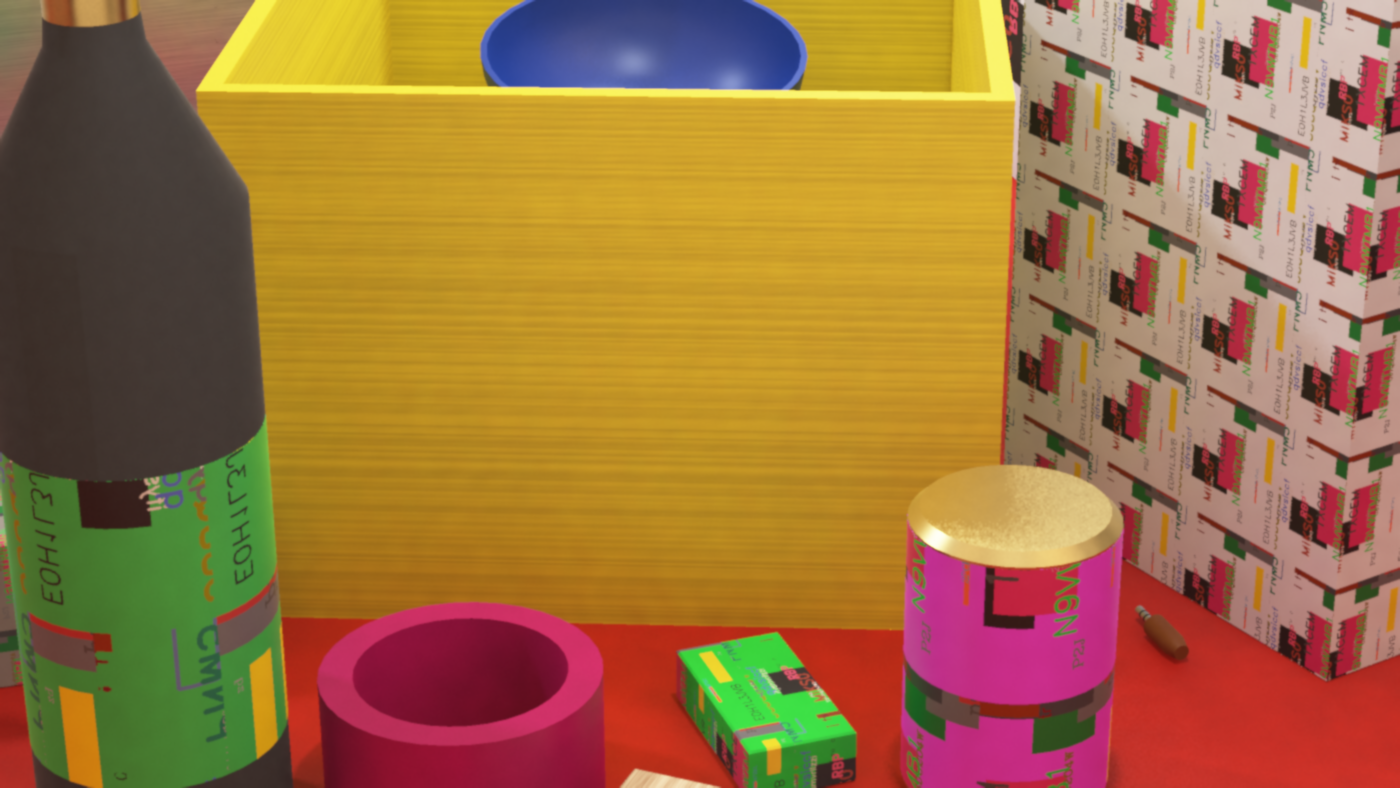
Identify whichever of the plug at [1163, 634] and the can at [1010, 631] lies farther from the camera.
the plug
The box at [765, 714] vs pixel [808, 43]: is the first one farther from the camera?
nope
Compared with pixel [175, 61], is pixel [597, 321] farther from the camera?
nope
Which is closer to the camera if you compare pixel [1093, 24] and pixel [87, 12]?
pixel [87, 12]
